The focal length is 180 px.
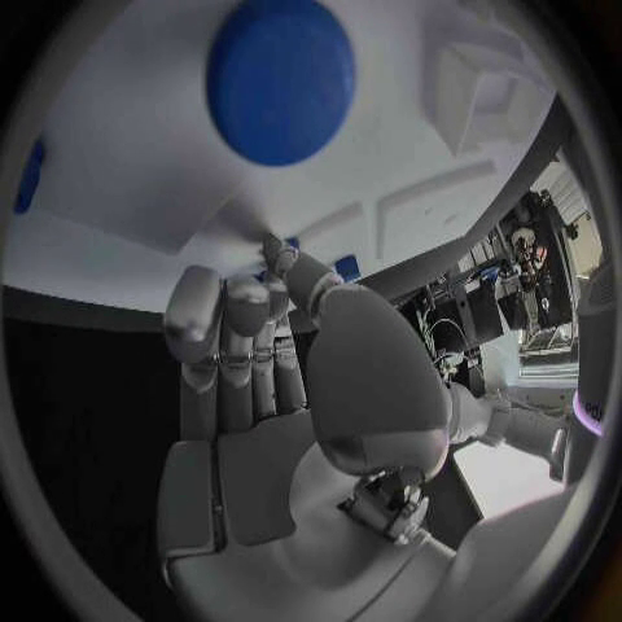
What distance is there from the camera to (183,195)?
0.210 ft

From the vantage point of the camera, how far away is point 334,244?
13.9 centimetres

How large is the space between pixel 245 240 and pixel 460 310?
134.2cm

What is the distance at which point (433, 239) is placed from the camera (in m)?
0.185

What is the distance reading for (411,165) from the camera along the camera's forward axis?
0.281 ft

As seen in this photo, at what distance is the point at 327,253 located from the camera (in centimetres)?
15.0

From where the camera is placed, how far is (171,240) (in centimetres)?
8.5

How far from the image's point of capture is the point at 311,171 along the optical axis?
81 millimetres

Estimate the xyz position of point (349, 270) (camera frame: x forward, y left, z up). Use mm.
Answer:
(161, -41, 31)

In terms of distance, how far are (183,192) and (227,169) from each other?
2.4 cm

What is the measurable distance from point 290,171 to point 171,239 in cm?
7.7

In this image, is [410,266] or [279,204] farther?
[410,266]

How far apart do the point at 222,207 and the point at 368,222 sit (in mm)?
112

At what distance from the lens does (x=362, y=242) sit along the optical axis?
152mm

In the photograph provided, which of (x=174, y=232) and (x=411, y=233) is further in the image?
(x=411, y=233)

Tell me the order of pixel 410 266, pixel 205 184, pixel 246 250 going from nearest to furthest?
pixel 205 184, pixel 246 250, pixel 410 266

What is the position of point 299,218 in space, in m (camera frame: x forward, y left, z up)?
(0.112, 0.004, 0.050)
